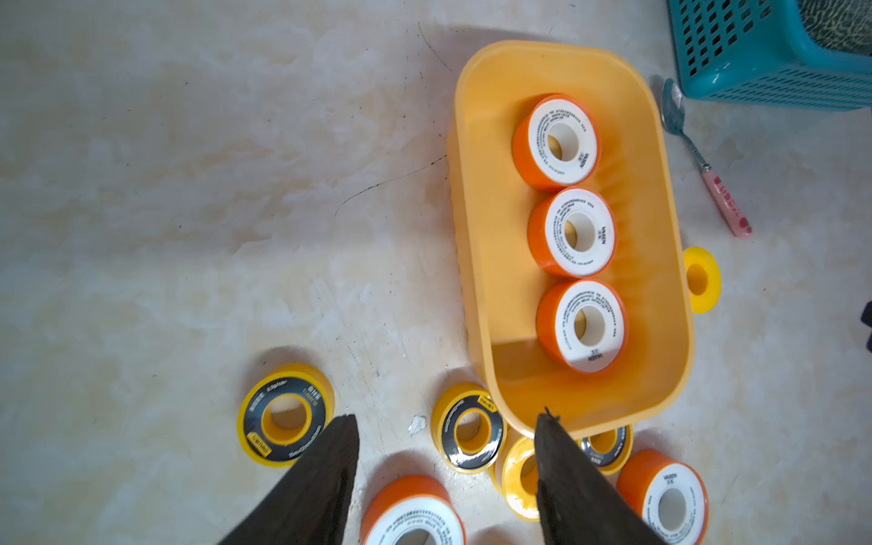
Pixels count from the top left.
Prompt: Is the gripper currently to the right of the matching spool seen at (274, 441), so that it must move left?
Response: yes

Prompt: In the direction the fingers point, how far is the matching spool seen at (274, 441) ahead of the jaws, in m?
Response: About 0.057 m, forward only.

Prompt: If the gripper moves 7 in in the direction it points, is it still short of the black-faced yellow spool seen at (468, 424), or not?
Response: no

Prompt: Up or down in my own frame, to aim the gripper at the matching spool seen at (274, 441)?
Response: In gripper coordinates, pointing straight at the matching spool seen at (274, 441) requires the gripper to move down.

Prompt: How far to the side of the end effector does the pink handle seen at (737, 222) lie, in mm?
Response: 309 mm to the right or so.

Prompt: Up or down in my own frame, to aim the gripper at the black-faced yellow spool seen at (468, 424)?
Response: In the gripper's frame, the vertical direction toward the black-faced yellow spool seen at (468, 424) is down.

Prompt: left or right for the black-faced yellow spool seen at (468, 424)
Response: For the black-faced yellow spool seen at (468, 424), it's right.

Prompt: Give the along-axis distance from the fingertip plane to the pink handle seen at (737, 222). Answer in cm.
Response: Approximately 23.7 cm.

